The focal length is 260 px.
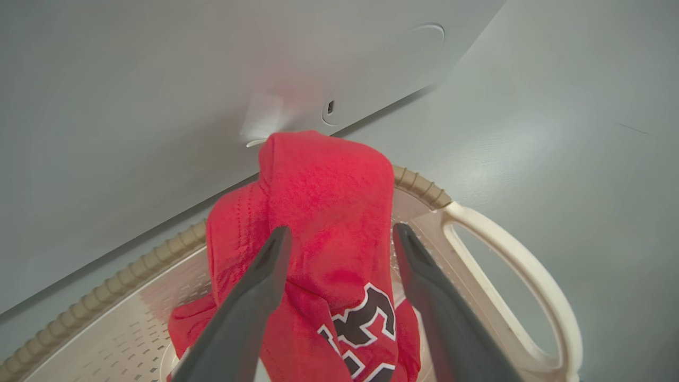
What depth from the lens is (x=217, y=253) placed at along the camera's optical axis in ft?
0.379

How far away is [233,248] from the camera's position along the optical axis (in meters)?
0.118

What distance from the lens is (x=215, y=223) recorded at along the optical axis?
0.112m

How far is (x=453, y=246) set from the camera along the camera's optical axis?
0.142 meters

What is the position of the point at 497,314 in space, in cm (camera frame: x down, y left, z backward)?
(6.2, -8.6, -14.0)

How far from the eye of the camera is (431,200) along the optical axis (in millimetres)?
128

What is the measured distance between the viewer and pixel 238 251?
0.389ft

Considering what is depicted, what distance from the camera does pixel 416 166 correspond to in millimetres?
326

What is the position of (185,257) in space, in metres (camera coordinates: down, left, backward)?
(0.025, 0.071, -0.117)

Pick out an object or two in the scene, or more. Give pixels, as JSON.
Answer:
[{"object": "jersey", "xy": [323, 212]}]

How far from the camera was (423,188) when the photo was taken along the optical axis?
0.413 ft
